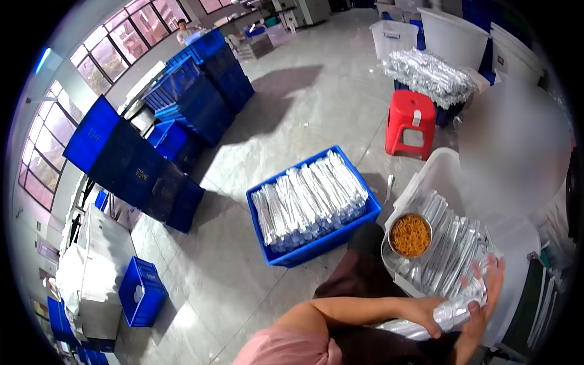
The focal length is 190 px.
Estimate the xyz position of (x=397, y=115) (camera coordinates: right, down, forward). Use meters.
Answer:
(0.530, -0.413, 0.809)

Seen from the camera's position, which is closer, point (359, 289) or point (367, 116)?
point (359, 289)

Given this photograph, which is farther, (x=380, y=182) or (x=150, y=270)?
(x=150, y=270)

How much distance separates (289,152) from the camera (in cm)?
126.8

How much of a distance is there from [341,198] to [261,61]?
254.9 cm

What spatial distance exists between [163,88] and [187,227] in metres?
1.092

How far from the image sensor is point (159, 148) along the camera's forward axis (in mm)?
1230

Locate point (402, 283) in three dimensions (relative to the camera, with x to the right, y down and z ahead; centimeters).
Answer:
(28.0, 23.2, 39.3)

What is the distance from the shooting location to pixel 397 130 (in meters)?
0.860

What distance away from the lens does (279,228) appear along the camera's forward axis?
0.792 m

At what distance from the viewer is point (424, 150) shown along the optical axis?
889 mm

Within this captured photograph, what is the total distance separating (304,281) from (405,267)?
0.553 meters

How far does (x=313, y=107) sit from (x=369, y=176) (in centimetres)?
79.7

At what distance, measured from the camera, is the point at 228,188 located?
130.2 centimetres

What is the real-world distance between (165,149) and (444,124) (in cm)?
220.9

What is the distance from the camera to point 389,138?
3.108 feet

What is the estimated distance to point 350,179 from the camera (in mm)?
810

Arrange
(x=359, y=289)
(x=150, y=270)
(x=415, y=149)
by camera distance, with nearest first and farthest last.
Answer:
(x=359, y=289)
(x=415, y=149)
(x=150, y=270)

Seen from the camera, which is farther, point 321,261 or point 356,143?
point 356,143

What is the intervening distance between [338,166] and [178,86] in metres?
1.329

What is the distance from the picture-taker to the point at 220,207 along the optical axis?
1229 millimetres

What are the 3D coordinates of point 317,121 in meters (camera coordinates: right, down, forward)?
(0.163, -0.558, 1.342)

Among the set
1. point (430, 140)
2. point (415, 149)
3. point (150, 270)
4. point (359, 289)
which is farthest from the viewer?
point (150, 270)
